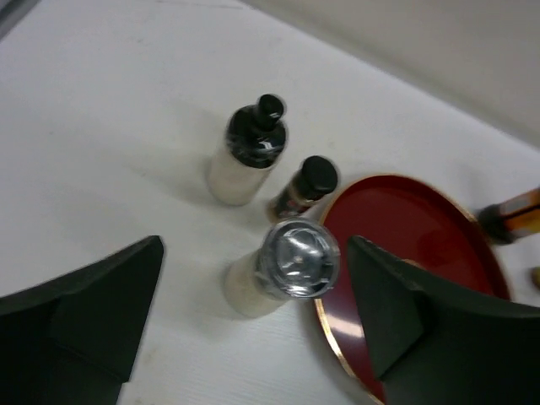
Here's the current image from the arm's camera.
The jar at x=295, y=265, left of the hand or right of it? right
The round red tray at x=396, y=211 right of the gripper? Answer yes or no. Yes
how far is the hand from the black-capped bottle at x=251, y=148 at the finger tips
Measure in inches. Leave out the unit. 6.2
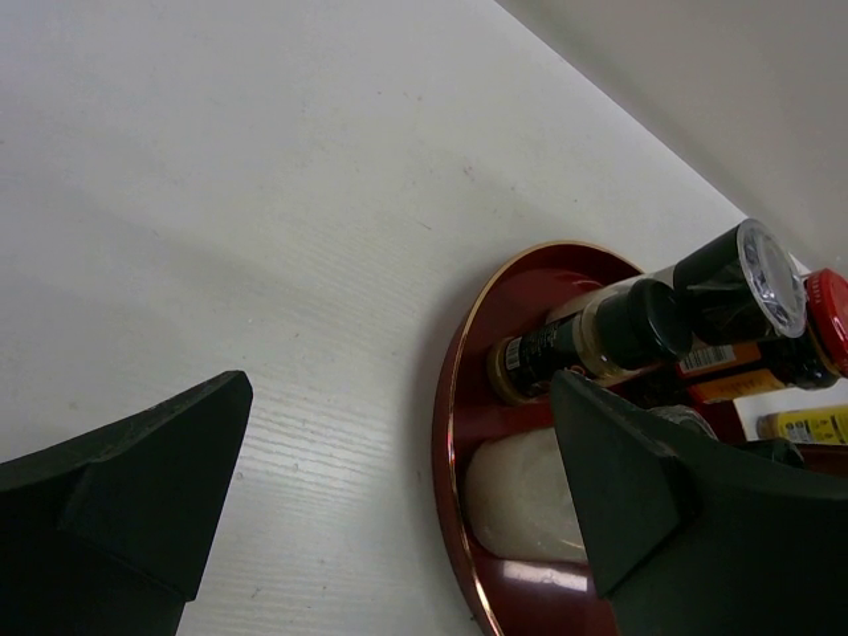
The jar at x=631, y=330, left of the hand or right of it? right
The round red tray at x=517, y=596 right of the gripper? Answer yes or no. Yes
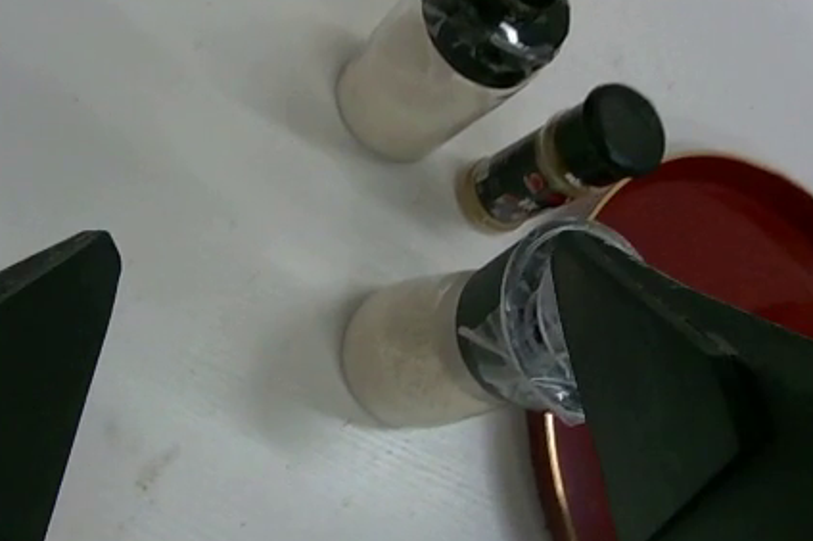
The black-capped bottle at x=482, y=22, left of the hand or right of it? right
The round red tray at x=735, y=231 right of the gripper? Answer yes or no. Yes
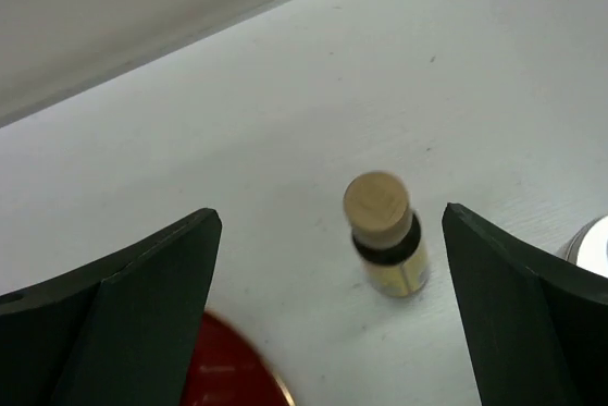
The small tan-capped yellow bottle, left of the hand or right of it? right
